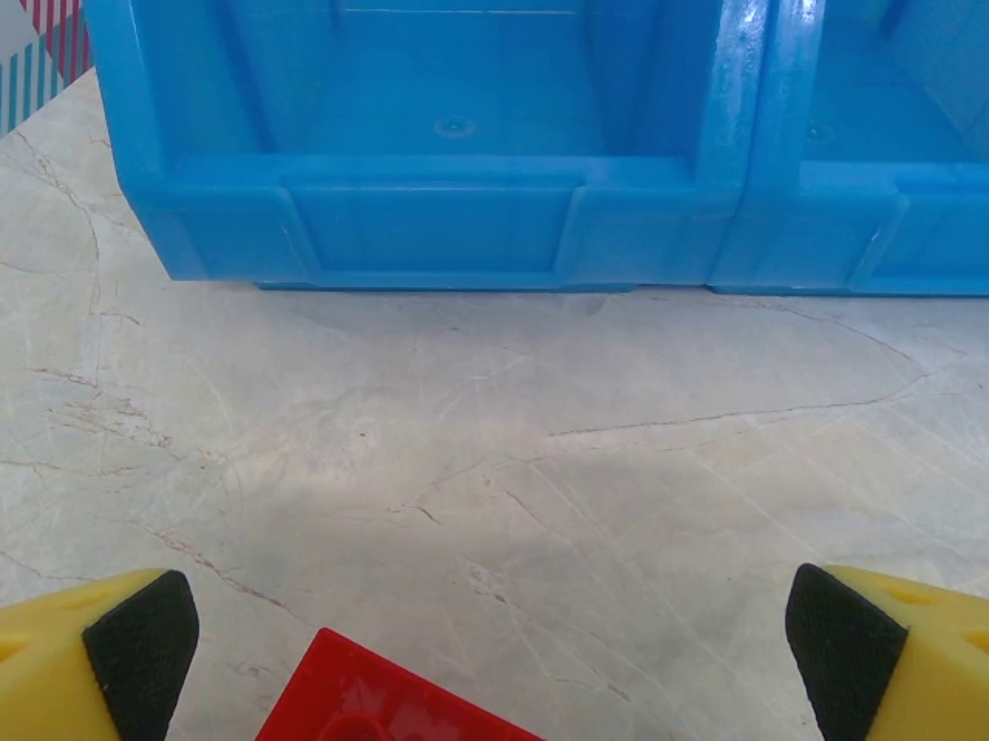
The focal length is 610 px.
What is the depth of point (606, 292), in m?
0.202
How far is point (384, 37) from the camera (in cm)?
30.3
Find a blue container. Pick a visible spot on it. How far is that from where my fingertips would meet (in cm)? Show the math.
Where the fingertips would meet: at (490, 601), depth ≈ 9.3 cm
Blue container: at (306, 142), depth ≈ 24.7 cm
Ahead = object depth − fingertip depth = 24.7 − 9.3 = 15.4 cm
Right of the fingertips ≈ -7.4 cm
Down from the fingertips ≈ -12.9 cm
Distance = √(ahead² + right² + down²) = √(15.4² + (-7.4)² + (-12.9)²) = 21.4 cm
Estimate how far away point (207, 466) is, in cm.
16.2
